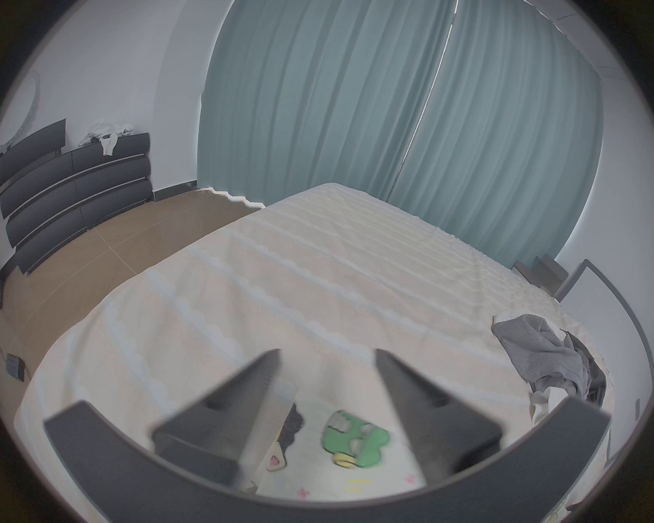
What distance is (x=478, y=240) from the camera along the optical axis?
1024 mm

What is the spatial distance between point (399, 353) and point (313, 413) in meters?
0.125

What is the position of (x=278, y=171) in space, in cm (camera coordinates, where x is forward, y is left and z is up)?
(120.9, 35.5, 66.4)

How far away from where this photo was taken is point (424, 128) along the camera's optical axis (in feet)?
2.589

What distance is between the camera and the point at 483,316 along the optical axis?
0.300m

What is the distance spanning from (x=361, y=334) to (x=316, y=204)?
0.430 meters

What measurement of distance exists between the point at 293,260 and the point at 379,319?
0.160 m

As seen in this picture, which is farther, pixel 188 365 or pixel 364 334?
pixel 364 334

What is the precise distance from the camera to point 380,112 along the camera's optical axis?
2.686ft

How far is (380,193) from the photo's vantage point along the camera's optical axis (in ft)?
3.524

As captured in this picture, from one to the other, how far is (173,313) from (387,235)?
0.499m

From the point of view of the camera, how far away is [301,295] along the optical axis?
0.752ft

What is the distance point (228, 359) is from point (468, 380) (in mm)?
298

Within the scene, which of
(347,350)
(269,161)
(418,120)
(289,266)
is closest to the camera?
(347,350)

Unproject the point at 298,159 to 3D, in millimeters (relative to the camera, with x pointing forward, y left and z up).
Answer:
(1116, 196, 700)

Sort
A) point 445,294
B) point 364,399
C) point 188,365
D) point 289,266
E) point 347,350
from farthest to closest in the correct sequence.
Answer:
point 445,294, point 289,266, point 347,350, point 364,399, point 188,365

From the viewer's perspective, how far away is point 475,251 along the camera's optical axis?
0.724 meters

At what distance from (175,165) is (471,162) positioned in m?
2.197

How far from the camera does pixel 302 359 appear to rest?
0.161m

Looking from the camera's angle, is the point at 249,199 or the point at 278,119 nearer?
the point at 278,119

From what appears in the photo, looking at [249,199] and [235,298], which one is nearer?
[235,298]

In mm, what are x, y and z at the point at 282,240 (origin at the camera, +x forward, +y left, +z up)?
(323, 82, 38)

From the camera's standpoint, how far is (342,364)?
16.6cm
